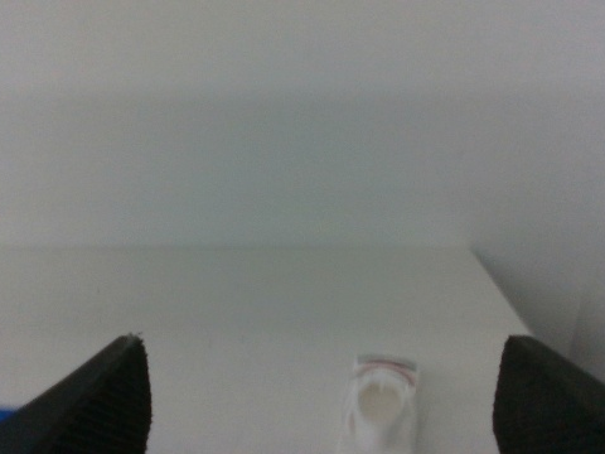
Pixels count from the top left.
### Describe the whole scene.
The view is dim and blurry, showing a plain pale surface with a white or grey wall behind it and another along the right. A small whitish object with a round, pale end and a reddish band near its top sits at the bottom, right of centre. Dark gripper fingers show in the two lower corners, with a bit of blue at the left edge.

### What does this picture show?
It shows a robot gripper's dark fingers over a mostly bare pale surface, with a small whitish object on it and plain walls around it.

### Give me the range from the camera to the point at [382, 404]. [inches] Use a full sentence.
As far as I can tell, the point at [382, 404] is 14.3 in from the camera.

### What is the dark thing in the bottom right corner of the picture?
It looks like one of the gripper's fingers.

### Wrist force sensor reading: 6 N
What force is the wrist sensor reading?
The wrist force sensor reads 6 N.

